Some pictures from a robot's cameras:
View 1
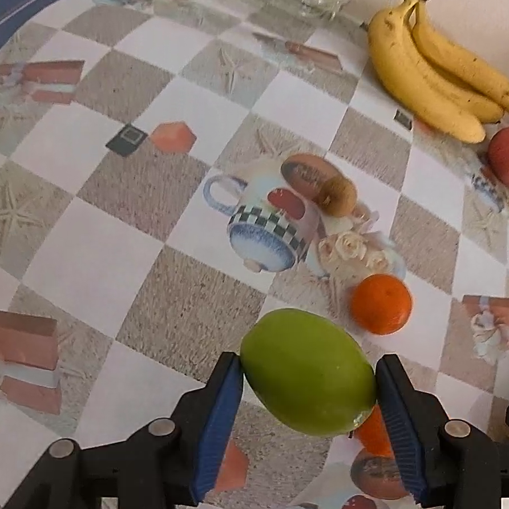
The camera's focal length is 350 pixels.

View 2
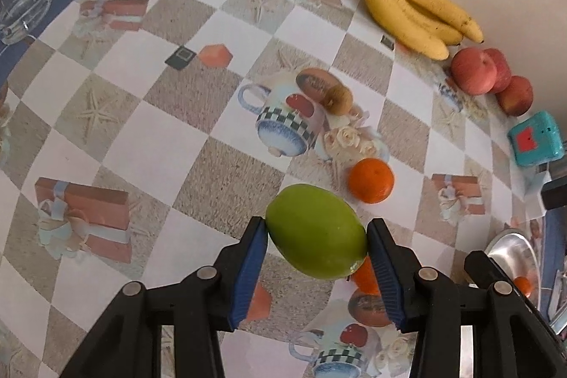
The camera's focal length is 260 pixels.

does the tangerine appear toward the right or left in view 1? Right
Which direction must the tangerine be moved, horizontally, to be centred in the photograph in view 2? Left
